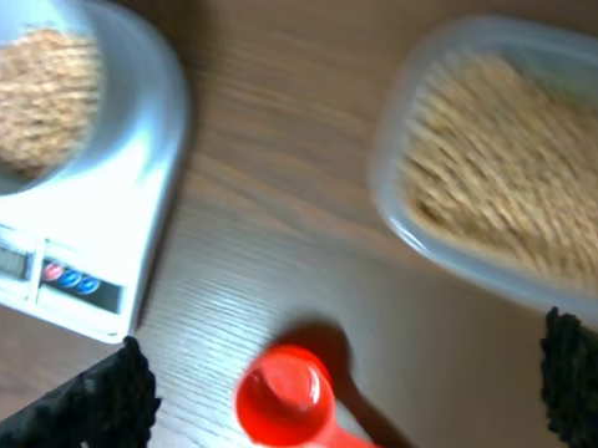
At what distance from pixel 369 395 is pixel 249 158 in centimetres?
18.4

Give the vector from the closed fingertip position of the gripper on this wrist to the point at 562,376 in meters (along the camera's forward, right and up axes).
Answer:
(-0.019, 0.044, 0.004)

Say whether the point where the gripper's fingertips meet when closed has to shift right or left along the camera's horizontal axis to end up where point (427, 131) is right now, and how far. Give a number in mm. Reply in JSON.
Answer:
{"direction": "right", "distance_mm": 57}

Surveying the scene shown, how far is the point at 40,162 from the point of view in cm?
25.5

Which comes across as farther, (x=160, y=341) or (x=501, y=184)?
(x=160, y=341)

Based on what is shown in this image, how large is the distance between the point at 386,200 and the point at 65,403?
0.512 ft

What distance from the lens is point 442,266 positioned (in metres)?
0.26

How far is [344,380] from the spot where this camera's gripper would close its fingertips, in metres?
0.20

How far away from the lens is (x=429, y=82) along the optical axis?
0.633ft

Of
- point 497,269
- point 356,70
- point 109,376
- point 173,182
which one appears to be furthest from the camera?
point 173,182

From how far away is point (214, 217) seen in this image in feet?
0.95

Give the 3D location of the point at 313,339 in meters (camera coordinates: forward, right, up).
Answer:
(0.282, 0.011, -0.080)

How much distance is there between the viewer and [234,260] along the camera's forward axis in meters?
0.29

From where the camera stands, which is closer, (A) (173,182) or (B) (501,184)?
(B) (501,184)

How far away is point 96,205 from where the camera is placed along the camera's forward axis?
27.3 centimetres

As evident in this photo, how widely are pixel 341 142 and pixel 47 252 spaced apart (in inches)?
8.60

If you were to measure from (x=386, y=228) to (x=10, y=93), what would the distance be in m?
0.25

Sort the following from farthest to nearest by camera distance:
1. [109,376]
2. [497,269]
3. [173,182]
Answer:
[173,182]
[497,269]
[109,376]

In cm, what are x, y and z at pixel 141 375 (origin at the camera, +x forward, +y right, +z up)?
(9.8, -3.7, -3.5)

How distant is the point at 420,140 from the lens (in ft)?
0.65

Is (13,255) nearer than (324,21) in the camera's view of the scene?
No

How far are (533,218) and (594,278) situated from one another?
1.73 inches

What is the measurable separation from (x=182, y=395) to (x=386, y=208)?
214 mm

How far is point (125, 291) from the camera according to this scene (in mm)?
287

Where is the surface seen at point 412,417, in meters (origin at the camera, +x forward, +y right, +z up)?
(0.272, 0.079, -0.133)

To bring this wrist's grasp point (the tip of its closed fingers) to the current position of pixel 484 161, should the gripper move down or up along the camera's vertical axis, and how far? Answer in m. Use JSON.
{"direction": "up", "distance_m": 0.067}

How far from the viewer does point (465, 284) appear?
261 mm
